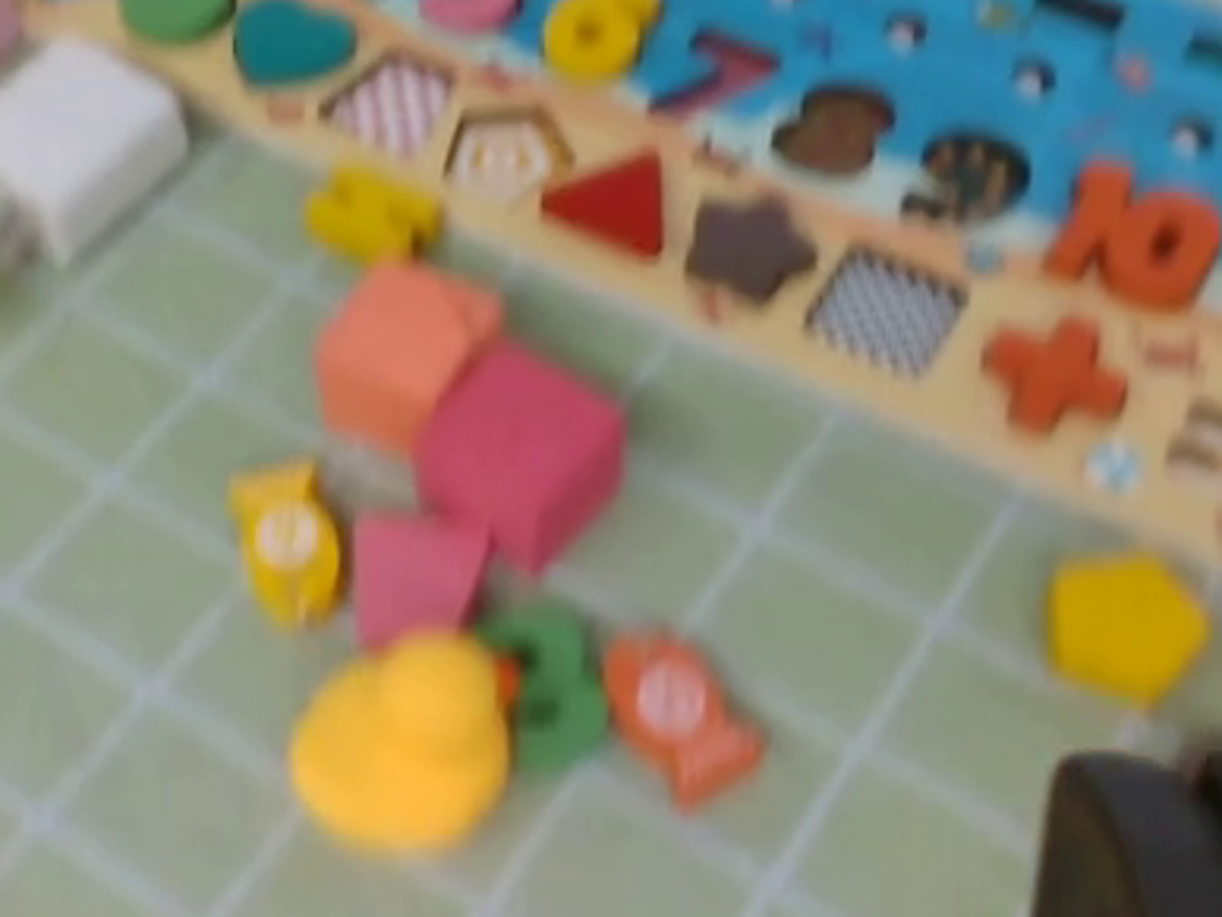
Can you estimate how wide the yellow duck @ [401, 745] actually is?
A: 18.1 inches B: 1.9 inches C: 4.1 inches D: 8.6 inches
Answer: B
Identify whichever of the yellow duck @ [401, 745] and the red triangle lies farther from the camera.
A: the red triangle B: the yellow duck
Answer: A
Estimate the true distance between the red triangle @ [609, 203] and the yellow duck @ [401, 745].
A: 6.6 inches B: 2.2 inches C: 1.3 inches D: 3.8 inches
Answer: A
